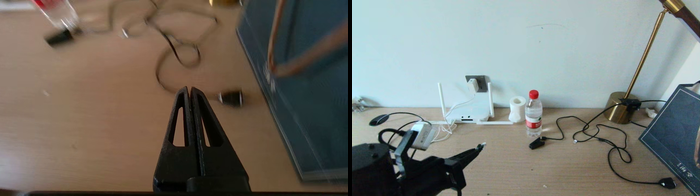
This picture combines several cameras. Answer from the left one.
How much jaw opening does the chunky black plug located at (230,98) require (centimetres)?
2.9
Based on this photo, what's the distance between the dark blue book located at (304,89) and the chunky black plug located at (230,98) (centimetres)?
11.2
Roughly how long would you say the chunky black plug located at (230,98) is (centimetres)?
4.1
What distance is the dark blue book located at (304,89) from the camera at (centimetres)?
21.3
